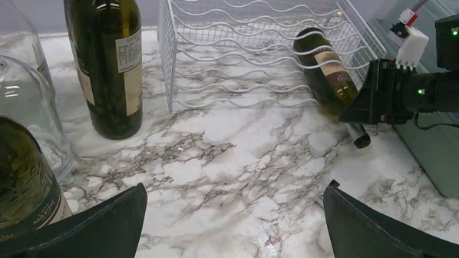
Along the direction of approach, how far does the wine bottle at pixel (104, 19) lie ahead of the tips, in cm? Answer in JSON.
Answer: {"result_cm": 23}
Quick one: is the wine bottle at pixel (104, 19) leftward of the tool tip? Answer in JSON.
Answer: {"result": true}
